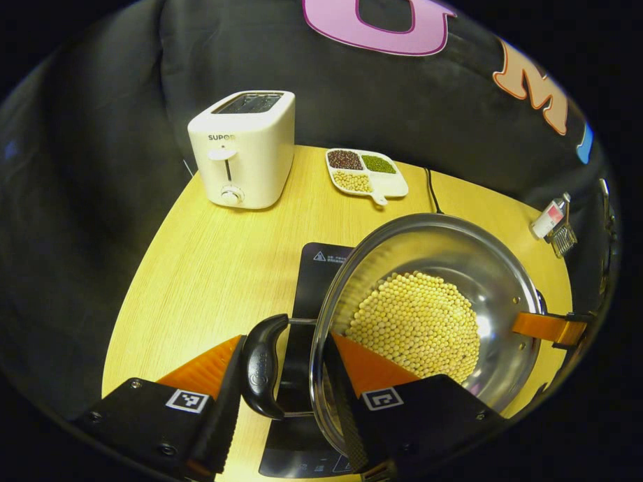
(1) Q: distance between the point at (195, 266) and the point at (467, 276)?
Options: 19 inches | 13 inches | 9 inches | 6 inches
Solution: 13 inches
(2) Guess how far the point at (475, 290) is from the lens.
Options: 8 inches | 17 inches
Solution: 8 inches
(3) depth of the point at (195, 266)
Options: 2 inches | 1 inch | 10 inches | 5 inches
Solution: 10 inches
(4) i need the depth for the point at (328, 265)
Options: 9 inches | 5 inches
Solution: 9 inches
